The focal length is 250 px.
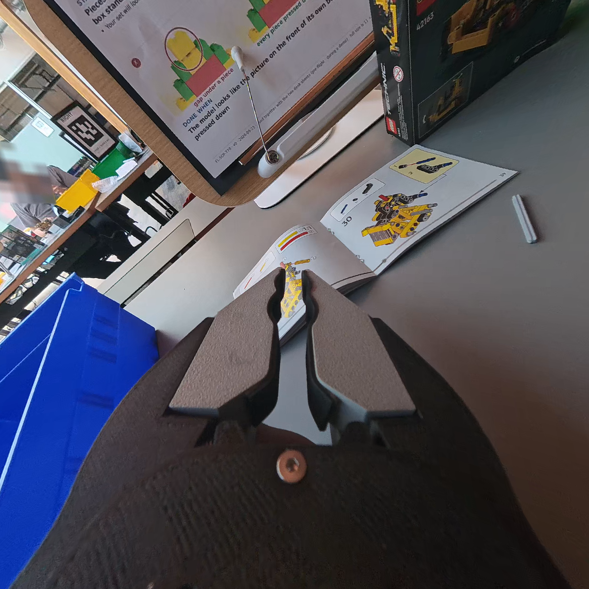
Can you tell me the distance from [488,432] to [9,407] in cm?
45.6

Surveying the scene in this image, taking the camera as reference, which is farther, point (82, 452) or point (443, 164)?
point (443, 164)

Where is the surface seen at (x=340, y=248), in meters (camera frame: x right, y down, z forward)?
(0.041, -0.041, 0.217)

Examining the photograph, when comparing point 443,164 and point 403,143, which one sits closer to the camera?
point 443,164

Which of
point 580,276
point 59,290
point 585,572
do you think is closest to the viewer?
point 585,572

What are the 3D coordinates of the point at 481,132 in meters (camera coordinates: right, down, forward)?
(0.160, -0.139, 0.211)

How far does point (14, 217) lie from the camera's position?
4.942 feet

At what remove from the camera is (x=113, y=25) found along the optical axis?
195mm

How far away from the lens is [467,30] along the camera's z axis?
7.37 inches

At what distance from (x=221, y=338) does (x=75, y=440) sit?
0.458ft

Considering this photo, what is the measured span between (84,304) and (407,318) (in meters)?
0.28

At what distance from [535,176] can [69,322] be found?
1.187 ft

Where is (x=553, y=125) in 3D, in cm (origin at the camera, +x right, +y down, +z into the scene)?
(18.8, -12.3, 17.9)

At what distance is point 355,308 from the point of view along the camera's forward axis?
0.328 ft

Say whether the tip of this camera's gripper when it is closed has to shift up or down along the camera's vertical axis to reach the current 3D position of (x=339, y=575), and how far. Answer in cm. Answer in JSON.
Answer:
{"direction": "down", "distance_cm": 5.8}

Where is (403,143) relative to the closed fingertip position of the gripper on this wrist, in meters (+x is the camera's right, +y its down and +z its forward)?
(0.114, -0.142, 0.105)

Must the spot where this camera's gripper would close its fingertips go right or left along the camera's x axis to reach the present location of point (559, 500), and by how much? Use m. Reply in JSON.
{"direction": "right", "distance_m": 0.102}

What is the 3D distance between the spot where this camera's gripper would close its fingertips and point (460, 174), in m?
0.16

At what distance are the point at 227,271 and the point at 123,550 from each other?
0.28m

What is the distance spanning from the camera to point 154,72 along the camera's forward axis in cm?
20.7

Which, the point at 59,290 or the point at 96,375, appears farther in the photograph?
the point at 59,290

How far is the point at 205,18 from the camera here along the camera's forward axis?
0.675 feet

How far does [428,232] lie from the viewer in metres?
0.18

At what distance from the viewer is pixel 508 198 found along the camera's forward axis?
6.62 inches

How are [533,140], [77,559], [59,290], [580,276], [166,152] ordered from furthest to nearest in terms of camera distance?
[59,290] → [166,152] → [533,140] → [580,276] → [77,559]

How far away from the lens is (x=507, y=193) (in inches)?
6.72

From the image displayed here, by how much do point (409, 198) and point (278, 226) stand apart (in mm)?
146
